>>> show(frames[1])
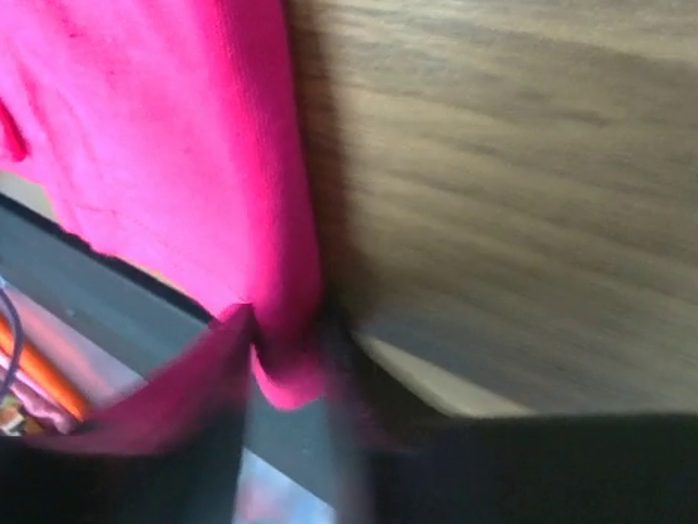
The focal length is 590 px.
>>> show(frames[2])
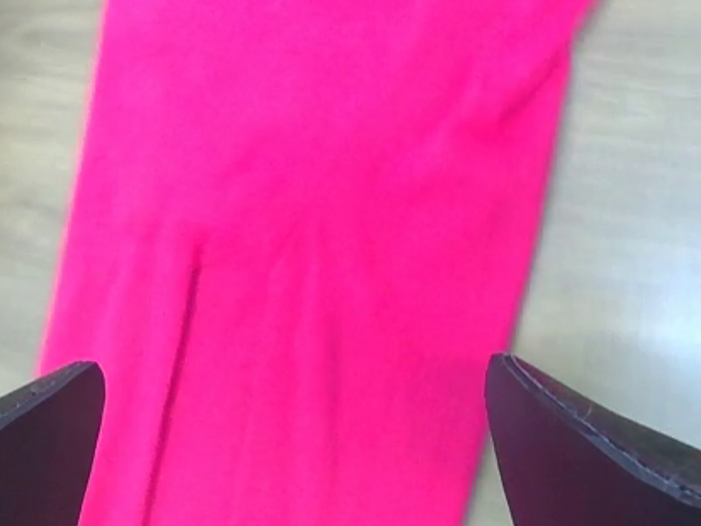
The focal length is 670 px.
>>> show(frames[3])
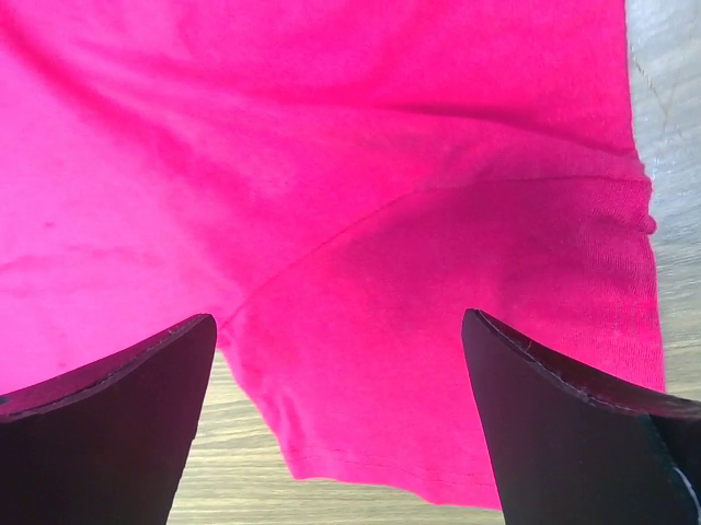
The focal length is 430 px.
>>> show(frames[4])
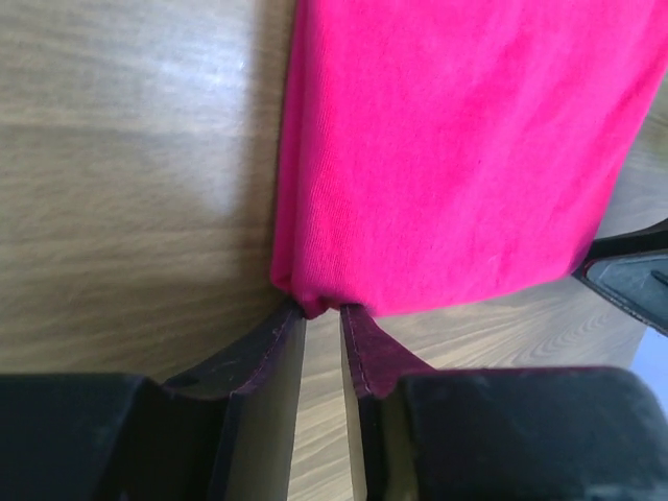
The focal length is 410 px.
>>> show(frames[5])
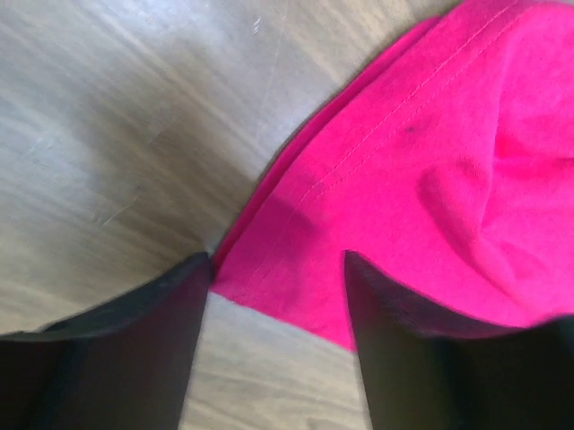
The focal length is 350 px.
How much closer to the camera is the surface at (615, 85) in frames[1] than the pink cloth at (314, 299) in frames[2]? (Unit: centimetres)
22.0

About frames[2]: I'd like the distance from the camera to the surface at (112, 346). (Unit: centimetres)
31.9

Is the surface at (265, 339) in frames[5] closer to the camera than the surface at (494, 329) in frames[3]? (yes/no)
no

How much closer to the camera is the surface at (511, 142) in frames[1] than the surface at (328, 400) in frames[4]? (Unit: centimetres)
10.4

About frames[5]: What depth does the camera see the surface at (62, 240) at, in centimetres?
12.9

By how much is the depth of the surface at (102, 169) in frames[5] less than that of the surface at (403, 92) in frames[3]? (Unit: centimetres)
3.3

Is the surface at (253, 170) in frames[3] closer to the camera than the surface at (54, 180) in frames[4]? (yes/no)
no

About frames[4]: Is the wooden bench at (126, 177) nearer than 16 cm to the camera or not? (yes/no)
yes

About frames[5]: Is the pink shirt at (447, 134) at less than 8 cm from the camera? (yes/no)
no

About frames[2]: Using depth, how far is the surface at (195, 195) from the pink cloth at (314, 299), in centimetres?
7.3

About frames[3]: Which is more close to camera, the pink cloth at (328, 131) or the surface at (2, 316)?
pink cloth at (328, 131)

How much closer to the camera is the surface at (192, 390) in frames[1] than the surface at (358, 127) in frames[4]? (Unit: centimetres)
4.4

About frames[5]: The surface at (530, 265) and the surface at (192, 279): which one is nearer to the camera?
surface at (192, 279)

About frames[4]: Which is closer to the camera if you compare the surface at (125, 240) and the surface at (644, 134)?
surface at (125, 240)

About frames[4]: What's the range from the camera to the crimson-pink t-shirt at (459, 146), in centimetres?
16.4

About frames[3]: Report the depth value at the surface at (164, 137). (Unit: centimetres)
20.0

